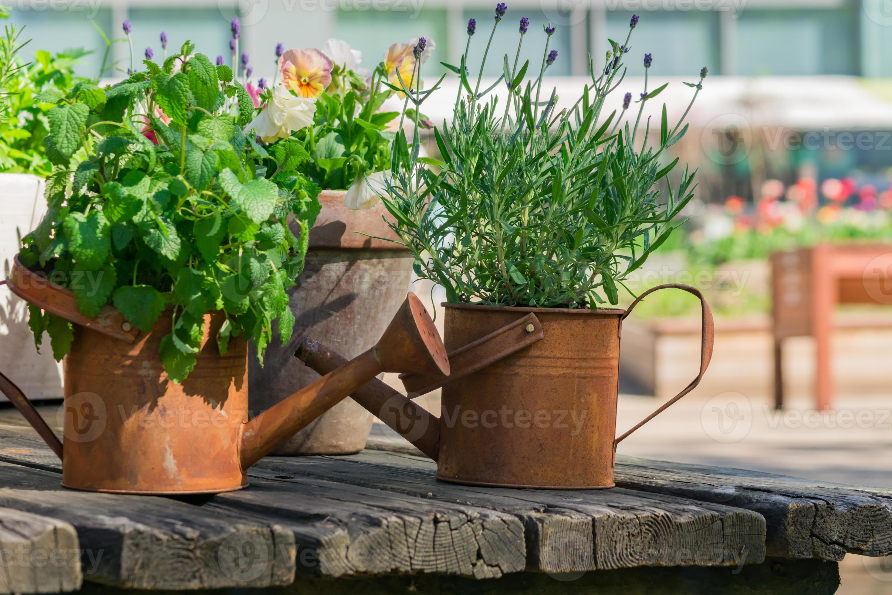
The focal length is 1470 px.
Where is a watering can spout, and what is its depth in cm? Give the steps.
Pixel: (349, 376)
Edge pixels: (241, 448), (434, 326)
Span in the image = √((434 - 241)² + (448 - 326)²) = 228 px
True span ≈ 17.6 cm
Depth = focal length × true span / span in the image = 1470 × 17.6 / 228 = 113.5 cm
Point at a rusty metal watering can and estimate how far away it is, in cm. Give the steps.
Pixel: (516, 394)
Edge pixels: (309, 366), (702, 376)
Span in the image = √((702 - 309)² + (376 - 366)²) = 393 px
True span ≈ 31.9 cm
Depth = focal length × true span / span in the image = 1470 × 31.9 / 393 = 119.3 cm
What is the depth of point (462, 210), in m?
1.186
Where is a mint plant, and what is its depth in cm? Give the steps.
Pixel: (170, 208)
Edge pixels: (108, 87), (260, 355)
Span in the image = √((260 - 108)² + (355 - 87)²) = 308 px
True span ≈ 22.8 cm
Depth = focal length × true span / span in the image = 1470 × 22.8 / 308 = 108.8 cm
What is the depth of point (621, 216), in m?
1.182
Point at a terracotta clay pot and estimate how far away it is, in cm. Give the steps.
Pixel: (334, 317)
Edge pixels: (297, 454), (365, 210)
Span in the image = √((365 - 297)² + (454 - 210)²) = 253 px
True span ≈ 23.6 cm
Depth = focal length × true span / span in the image = 1470 × 23.6 / 253 = 137.1 cm
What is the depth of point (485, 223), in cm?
121.7
